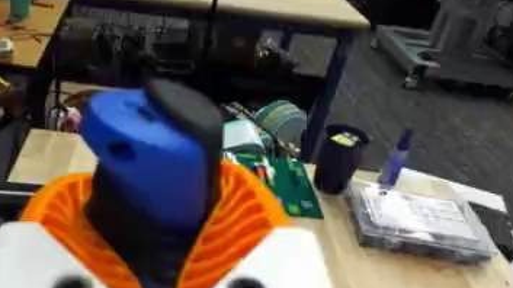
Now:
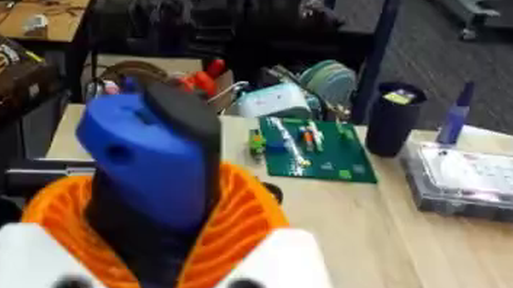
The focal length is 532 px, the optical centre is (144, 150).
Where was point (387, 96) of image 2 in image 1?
[334, 138]
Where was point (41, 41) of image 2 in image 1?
[6, 65]
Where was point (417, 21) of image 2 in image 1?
[364, 67]
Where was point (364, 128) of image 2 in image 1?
[312, 166]
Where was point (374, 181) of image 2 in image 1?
[320, 216]
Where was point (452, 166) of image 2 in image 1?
[391, 205]
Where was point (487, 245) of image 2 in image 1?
[419, 279]
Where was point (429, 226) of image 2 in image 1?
[368, 260]
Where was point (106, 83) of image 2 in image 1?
[69, 110]
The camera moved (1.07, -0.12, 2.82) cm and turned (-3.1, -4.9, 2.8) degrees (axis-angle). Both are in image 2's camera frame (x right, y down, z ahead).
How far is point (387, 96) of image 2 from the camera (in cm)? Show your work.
Match in image 1: (334, 138)
Lens distortion: small
With the camera's turn undone = (334, 138) rotated by (3.1, 4.9, -2.8) degrees = (386, 97)
Parallax in x = 386 - 387 = -1 px, too small to triangulate
Depth by eye ≈ 80.7 cm
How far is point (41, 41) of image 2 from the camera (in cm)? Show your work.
Match in image 1: (6, 65)
Lens distortion: small
With the camera's turn undone = (6, 65) rotated by (3.1, 4.9, -2.8) degrees = (48, 43)
Parallax in x = 48 - 41 = 7 px, too small to triangulate
Depth by eye ≈ 137.0 cm
